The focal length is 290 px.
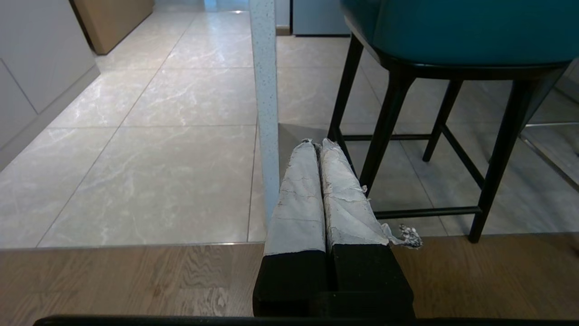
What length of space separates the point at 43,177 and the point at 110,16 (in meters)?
1.44

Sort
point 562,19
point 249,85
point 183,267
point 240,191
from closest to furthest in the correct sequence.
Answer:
point 562,19, point 183,267, point 240,191, point 249,85

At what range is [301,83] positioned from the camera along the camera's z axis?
5.585 ft

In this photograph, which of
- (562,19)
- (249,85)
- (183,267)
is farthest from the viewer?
(249,85)

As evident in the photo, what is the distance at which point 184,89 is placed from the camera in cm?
162.8

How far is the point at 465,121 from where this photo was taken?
1.44 m

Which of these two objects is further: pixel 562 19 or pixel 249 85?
pixel 249 85

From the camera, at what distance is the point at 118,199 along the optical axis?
1.03 metres

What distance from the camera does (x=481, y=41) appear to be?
18.69 inches

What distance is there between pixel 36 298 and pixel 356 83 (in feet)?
5.39

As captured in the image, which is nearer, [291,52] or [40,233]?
[40,233]

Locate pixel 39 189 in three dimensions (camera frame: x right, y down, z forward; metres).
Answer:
(-0.911, 0.086, 1.058)

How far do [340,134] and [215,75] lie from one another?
1.03 m

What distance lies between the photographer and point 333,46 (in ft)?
7.01

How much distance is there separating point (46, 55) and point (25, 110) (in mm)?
303

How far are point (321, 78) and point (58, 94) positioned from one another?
1.37 metres

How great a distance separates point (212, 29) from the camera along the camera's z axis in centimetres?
236.9

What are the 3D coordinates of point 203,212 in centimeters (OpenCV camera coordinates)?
(-28.9, 15.5, 98.8)

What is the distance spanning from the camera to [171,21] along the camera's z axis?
254.8 cm

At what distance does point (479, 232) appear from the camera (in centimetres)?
89.5

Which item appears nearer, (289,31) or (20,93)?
(20,93)

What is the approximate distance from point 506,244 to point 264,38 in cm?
96.1

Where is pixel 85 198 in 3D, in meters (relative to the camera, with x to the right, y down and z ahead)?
(-0.721, 0.112, 1.029)
